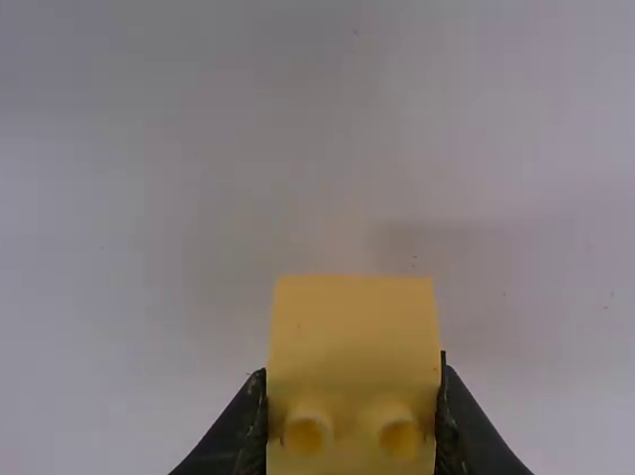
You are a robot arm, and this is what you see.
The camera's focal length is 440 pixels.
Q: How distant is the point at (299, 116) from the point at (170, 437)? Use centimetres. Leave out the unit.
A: 10.8
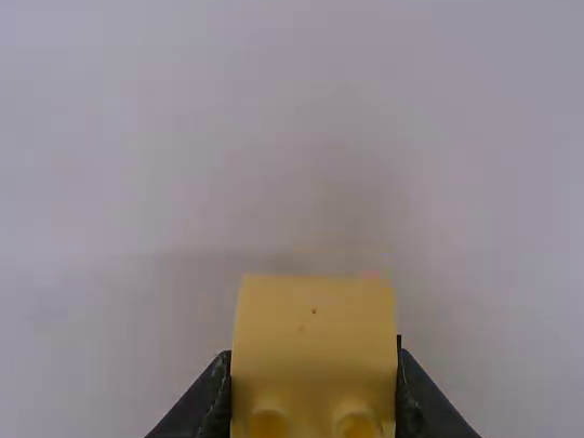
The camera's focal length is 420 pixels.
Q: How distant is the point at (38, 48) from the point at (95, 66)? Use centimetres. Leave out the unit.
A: 2.0
